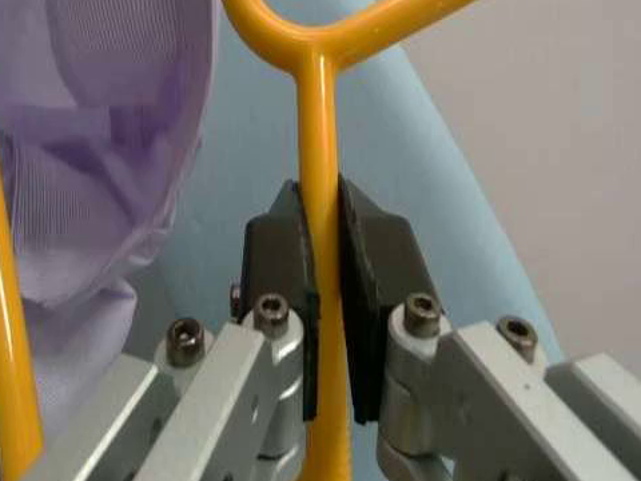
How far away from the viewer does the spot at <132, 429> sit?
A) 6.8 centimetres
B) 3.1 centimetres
A
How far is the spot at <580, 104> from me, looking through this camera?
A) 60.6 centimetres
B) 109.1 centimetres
A
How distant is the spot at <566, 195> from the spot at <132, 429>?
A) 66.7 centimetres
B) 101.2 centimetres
A
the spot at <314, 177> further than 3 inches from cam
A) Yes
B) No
A
